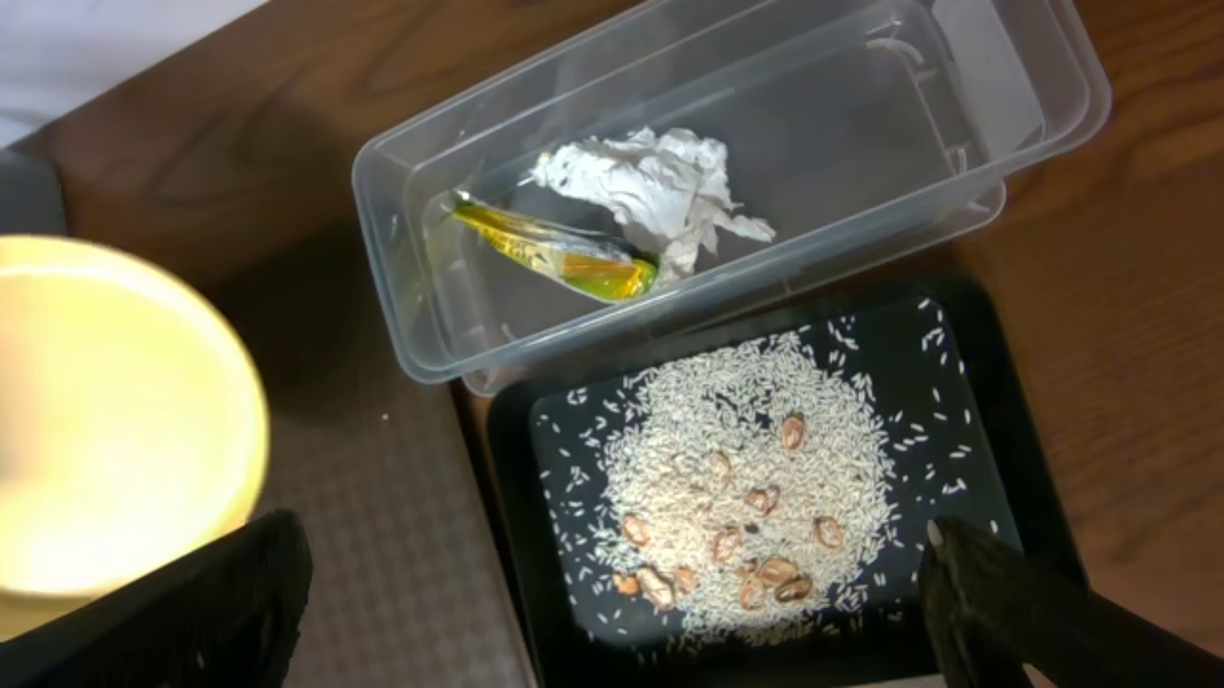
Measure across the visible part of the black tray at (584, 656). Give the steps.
Physical size: about 29.6 cm
Edges: (511, 581), (1036, 442)
Size in the image = sqrt((1036 - 511)^2 + (581 - 442)^2) = 543 px
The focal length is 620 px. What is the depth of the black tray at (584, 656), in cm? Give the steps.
Distance = focal length * physical size / size in the image = 620 * 29.6 / 543 = 33.8 cm
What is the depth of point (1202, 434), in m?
0.30
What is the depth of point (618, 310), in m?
0.31
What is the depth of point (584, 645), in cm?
36.9
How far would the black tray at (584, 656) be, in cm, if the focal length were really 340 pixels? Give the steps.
Distance = focal length * physical size / size in the image = 340 * 29.6 / 543 = 18.5 cm
